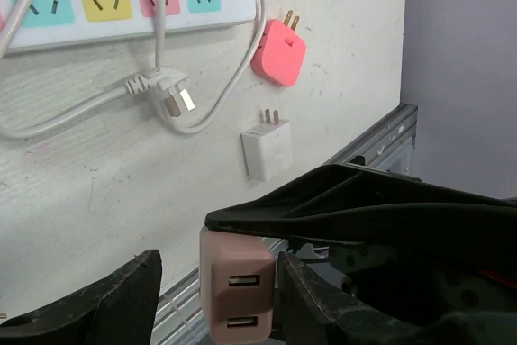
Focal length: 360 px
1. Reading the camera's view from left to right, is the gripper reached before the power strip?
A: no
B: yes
A
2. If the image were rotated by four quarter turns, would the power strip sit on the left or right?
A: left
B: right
A
